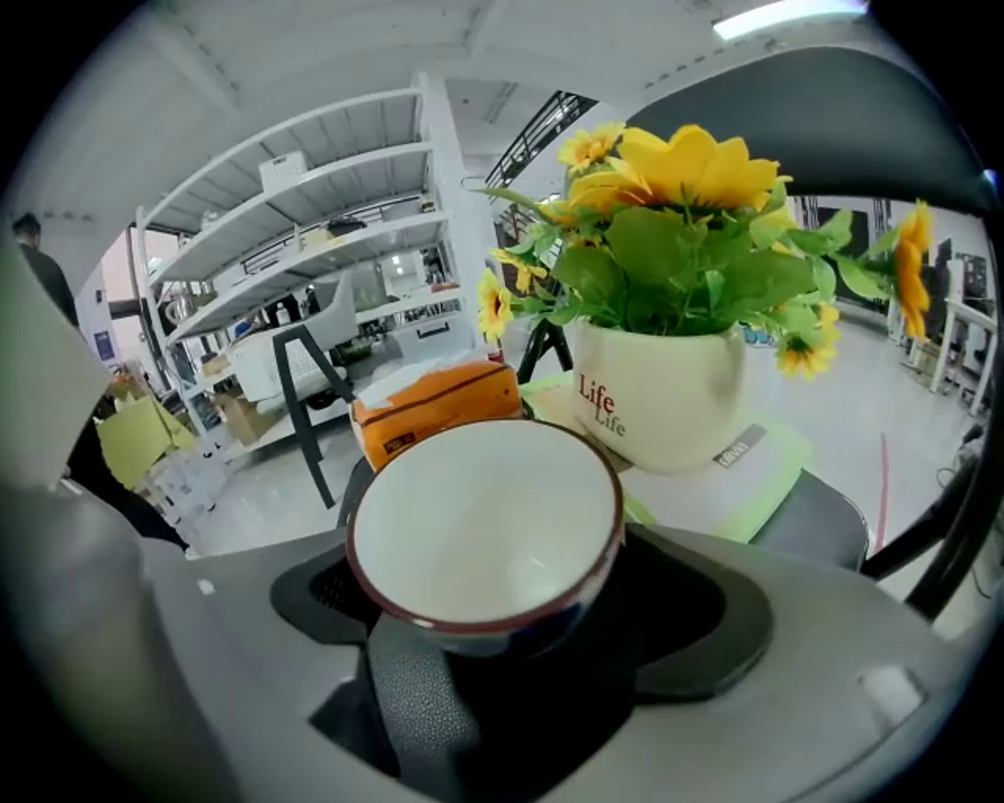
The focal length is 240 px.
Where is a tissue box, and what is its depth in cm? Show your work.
Position in the image: (476, 391)
Edge pixels: (358, 438), (514, 377)
Size in pixels = sqrt((514 - 358)**2 + (438 - 377)**2) = 168 px
True size ~ 14.9 cm
Depth = focal length * true size / size in pixels = 240 * 14.9 / 168 = 21.3 cm
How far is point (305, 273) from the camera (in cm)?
105.6
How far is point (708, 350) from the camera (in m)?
0.090
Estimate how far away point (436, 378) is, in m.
0.195
